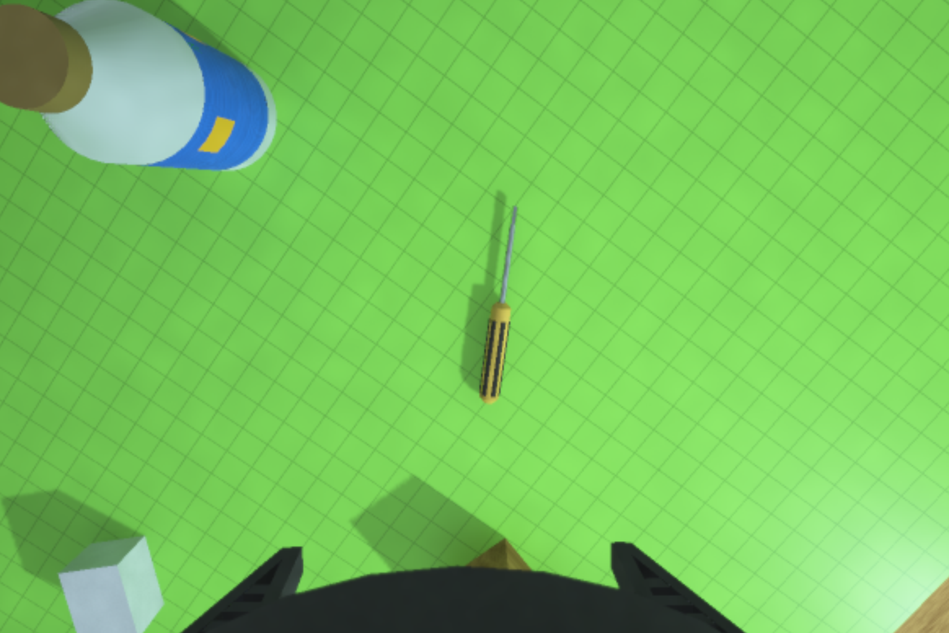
The up/down move of the end effector in its own frame that lines it up with the bottle at pixel (124, 85) is 10.8 cm up.
The straight-line distance between the gripper tips and the block at pixel (111, 591) is 33.7 cm.
The lateral shift required before the jaws line up with the bottle at pixel (124, 85) is 11.3 cm left.
For the TCP to aim directly at the surface at (855, 258), the required in-plane correction is 22.2 cm right and 3.7 cm up.
The horizontal offset in the image from the tool tip to the surface at (406, 552) is 2.9 cm left.
The distance separating the screwdriver at pixel (498, 330) from the fingertips is 24.0 cm.
Right now, the surface at (656, 23) is 31.2 cm from the gripper tips.
The forward distance from the fingertips along the gripper's pointing direction to the bottle at pixel (124, 85) is 11.5 cm.
